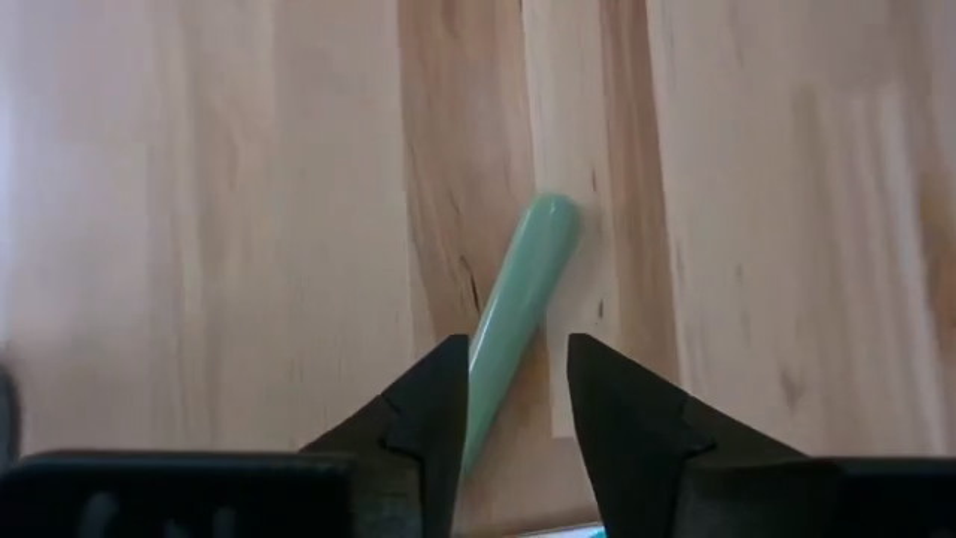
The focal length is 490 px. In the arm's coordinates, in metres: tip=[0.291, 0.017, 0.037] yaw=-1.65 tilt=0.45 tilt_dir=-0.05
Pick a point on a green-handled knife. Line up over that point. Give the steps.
Green-handled knife: at (508, 317)
Spot straight below the gripper: (515, 347)
Error right in the picture ≈ -0.003 m
Error up in the picture ≈ 0.010 m
Picture right, in the arm's axes = (cos(yaw), sin(yaw)) = (cos(-1.65), sin(-1.65)) = (-0.079, -0.997)
Picture up, in the arm's axes = (-sin(yaw), cos(yaw)) = (0.997, -0.079)
Move = error right × picture right + error up × picture up = -0.003 × (-0.079, -0.997) + 0.010 × (0.997, -0.079) = (0.010, 0.002) m
Target = tip + move = (0.291, 0.017) + (0.010, 0.002) = (0.301, 0.019) m
Length of the move = √(0.010² + 0.002²) = 0.010 m
Already lined up (within 0.02 m)? 0.010 < 0.02, so yes
